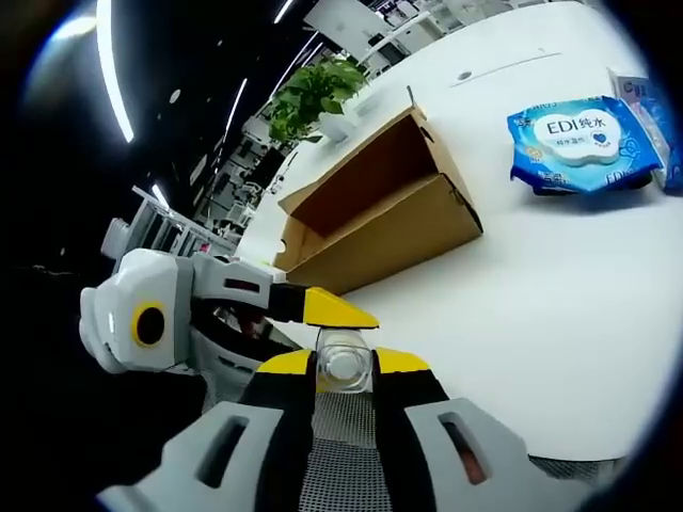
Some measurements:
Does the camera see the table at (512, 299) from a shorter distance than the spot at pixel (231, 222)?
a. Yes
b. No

a

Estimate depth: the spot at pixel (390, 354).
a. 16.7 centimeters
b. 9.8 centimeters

b

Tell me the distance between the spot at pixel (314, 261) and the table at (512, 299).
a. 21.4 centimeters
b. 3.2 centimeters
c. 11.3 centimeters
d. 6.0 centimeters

a

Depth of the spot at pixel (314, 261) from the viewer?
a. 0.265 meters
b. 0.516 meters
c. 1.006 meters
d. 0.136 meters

a

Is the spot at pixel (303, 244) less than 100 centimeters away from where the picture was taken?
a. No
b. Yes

b

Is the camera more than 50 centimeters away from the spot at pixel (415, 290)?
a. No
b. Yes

a

